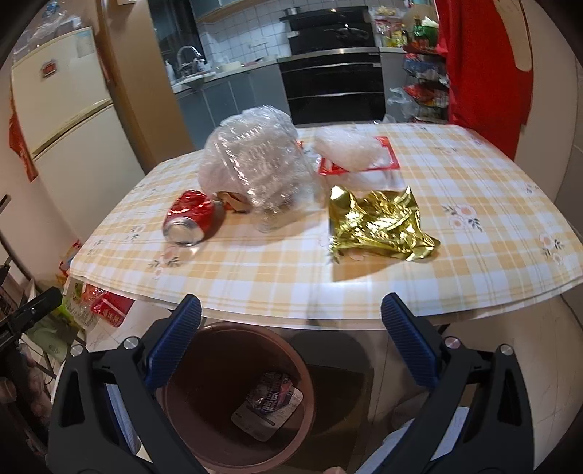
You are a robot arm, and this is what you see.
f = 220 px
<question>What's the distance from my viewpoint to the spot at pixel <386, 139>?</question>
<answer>about 36.9 centimeters</answer>
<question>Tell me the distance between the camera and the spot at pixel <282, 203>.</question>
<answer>about 30.3 centimeters</answer>
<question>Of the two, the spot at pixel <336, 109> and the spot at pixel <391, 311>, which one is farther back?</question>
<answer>the spot at pixel <336, 109></answer>
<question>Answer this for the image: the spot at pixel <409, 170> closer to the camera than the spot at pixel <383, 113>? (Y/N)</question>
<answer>Y</answer>
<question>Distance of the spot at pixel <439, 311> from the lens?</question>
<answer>about 18.0 centimeters</answer>
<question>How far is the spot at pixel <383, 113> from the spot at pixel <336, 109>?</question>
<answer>about 44.6 centimeters</answer>
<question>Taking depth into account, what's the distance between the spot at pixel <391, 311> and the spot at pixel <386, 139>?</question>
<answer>about 37.1 centimeters</answer>
